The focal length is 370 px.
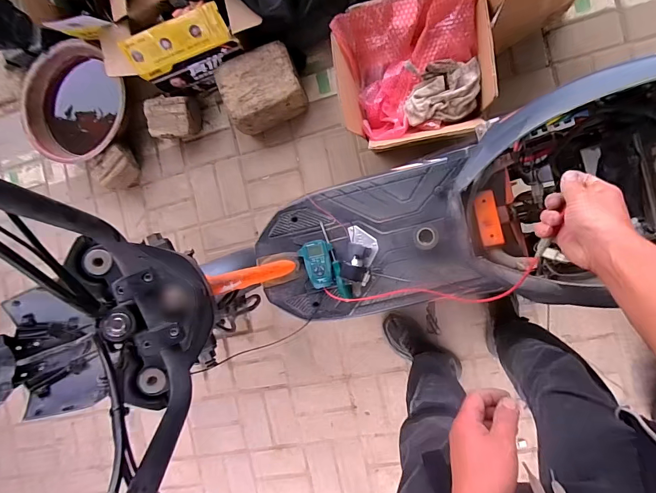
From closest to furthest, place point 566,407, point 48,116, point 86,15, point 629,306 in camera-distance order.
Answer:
point 629,306, point 566,407, point 86,15, point 48,116

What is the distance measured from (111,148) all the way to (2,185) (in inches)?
39.07

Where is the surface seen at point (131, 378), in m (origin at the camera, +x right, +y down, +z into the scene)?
(-0.227, 0.153, 0.425)

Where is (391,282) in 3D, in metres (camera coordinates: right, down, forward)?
(0.142, 0.081, 0.820)

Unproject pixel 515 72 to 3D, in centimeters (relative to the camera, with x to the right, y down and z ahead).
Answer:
(54.1, -50.2, 105.6)

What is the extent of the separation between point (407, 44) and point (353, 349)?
0.858m

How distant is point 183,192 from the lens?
1.207m

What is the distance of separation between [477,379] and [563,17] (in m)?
1.064

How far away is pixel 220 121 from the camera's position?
120.4cm

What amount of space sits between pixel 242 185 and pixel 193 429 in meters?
0.805

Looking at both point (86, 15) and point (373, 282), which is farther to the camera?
point (86, 15)

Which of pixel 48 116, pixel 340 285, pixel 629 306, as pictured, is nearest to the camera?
pixel 629 306

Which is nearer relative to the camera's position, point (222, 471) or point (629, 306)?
point (629, 306)

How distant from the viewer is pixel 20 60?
128.0cm

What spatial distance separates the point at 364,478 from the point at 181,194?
107.0 cm

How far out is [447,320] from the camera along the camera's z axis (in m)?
1.079

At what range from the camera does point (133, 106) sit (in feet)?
3.719

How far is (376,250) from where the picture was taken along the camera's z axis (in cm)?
81.2

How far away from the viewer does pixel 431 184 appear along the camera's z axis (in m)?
0.768

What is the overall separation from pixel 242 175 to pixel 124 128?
0.376m

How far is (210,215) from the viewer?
120.4 centimetres

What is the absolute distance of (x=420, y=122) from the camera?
0.887m

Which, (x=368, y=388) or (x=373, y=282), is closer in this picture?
(x=373, y=282)
